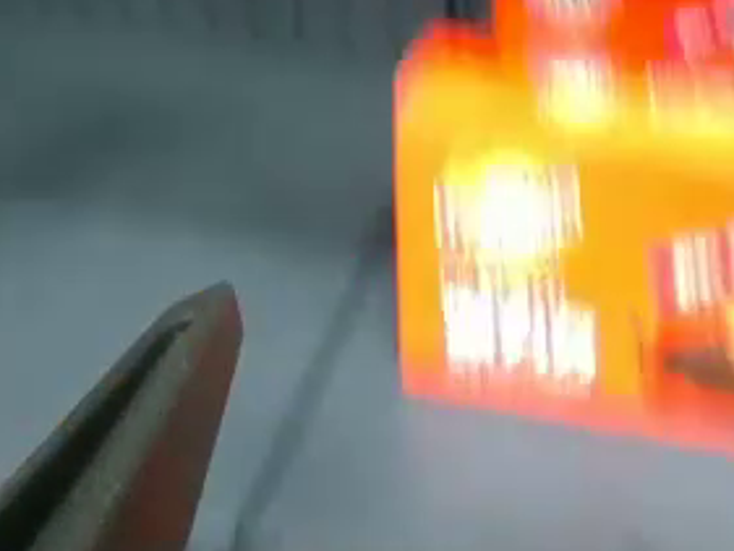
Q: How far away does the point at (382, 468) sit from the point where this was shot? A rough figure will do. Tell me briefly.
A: About 27 centimeters.
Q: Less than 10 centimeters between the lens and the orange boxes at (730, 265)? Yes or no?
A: no
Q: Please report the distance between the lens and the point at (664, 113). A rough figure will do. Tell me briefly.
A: 22 centimeters, roughly.
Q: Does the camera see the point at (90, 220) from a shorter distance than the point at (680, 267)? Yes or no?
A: no
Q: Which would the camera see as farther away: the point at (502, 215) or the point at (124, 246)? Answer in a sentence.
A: The point at (124, 246) is the more distant one.
